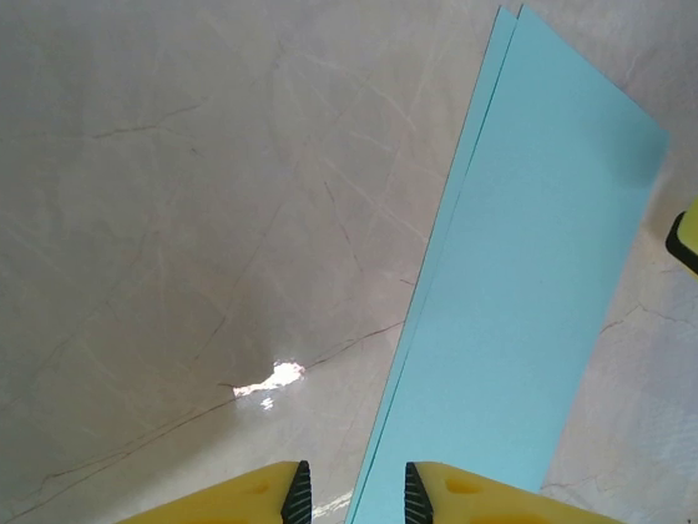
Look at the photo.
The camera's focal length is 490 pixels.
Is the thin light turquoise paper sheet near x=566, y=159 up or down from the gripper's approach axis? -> up
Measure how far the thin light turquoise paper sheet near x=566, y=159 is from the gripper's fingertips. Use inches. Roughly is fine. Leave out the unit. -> 4
